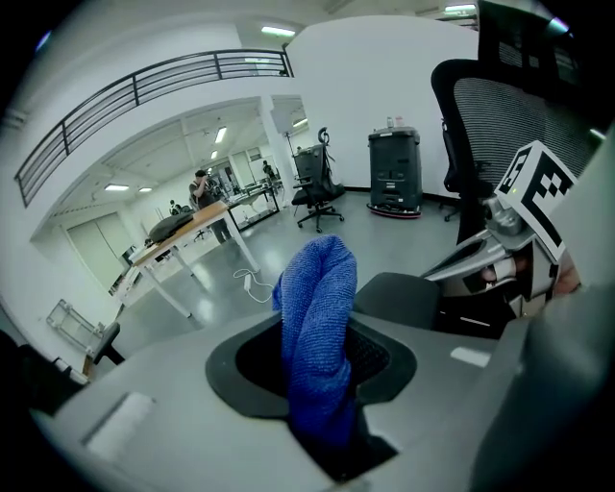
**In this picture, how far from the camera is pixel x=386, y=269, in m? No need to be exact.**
Its depth is about 1.1 m.

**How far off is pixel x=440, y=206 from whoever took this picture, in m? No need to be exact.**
Somewhere near 1.6 m.

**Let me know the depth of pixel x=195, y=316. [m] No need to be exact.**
Looks like 1.2 m.

